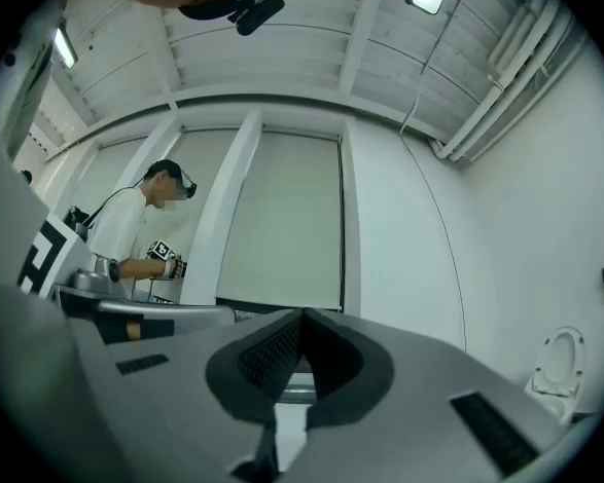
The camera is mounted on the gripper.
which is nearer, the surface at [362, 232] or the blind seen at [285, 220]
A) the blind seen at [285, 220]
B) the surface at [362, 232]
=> B)
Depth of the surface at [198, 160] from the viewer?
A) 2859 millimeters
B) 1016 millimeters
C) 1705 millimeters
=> B)
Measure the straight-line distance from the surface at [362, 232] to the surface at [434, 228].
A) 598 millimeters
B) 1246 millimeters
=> A)
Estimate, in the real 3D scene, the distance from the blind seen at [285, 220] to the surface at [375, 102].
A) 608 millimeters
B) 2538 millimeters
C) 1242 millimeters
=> C)
